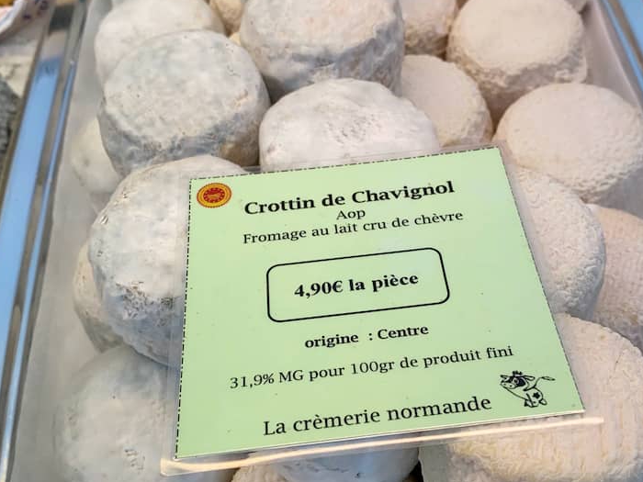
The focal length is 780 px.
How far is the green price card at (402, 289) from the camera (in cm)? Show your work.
Opposite edges: (172, 459), (584, 406)
Real size ≈ 8.3 cm
Size in pixels = √((584 - 172)² + (459 - 406)²) = 415 px
Depth = focal length × real size / size in pixels = 780 × 8.3 / 415 = 15.6 cm
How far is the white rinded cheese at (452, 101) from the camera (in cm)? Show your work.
Opposite edges: (410, 54), (481, 146)
Real size ≈ 4.0 cm
Size in pixels = √((481 - 410)² + (146 - 54)²) = 116 px
Depth = focal length × real size / size in pixels = 780 × 4.0 / 116 = 26.9 cm
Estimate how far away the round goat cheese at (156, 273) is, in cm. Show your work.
Opposite edges: (208, 154), (139, 354)
Real size ≈ 4.9 cm
Size in pixels = √((208 - 139)² + (354 - 154)²) = 212 px
Depth = focal length × real size / size in pixels = 780 × 4.9 / 212 = 18.0 cm
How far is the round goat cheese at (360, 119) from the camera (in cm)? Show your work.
Opposite edges: (258, 141), (430, 122)
Real size ≈ 4.4 cm
Size in pixels = √((430 - 258)² + (141 - 122)²) = 173 px
Depth = focal length × real size / size in pixels = 780 × 4.4 / 173 = 19.8 cm
